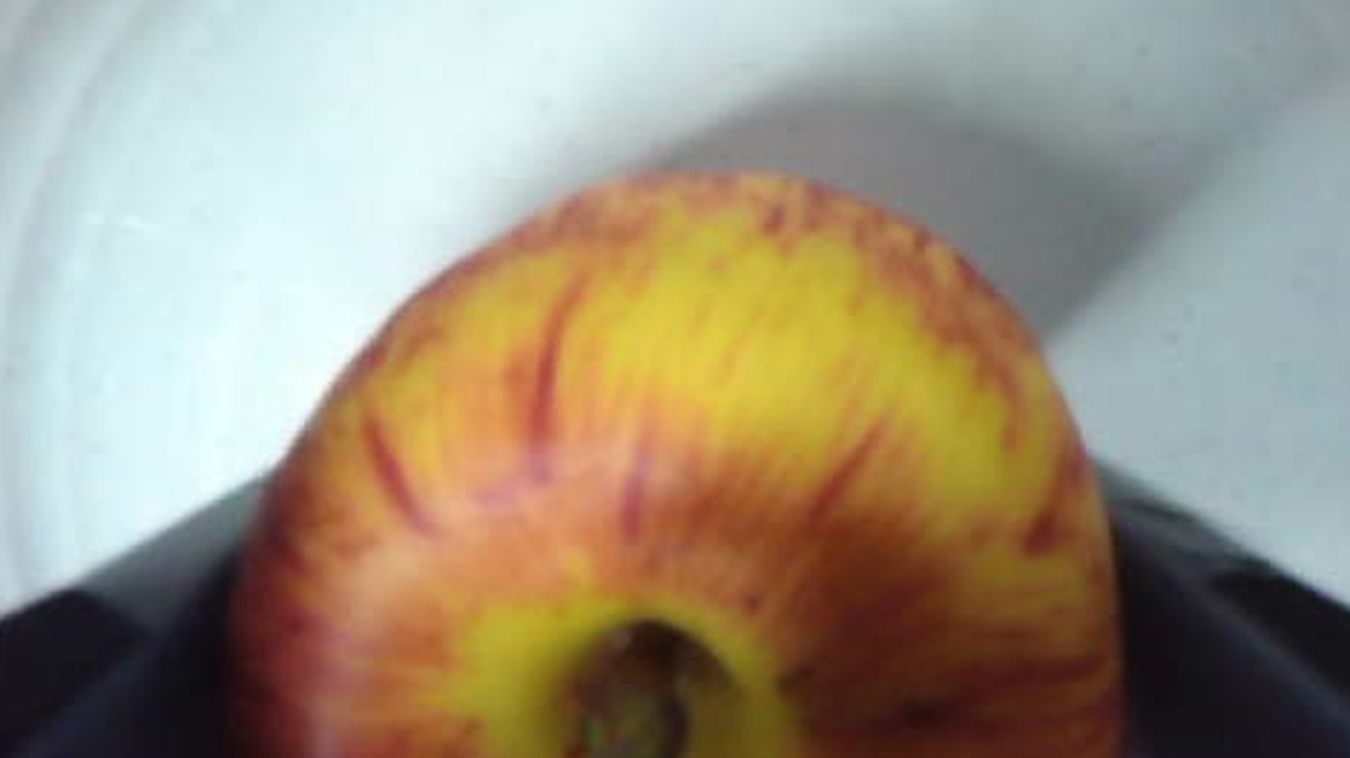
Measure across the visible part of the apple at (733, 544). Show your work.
Physical size ≈ 6.2 cm
Endpoints: (248, 544), (1110, 544)
Apparent size = 1110 - 248 = 862 px
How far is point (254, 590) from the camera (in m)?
0.09
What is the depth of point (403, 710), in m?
0.08
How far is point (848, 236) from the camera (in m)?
0.09
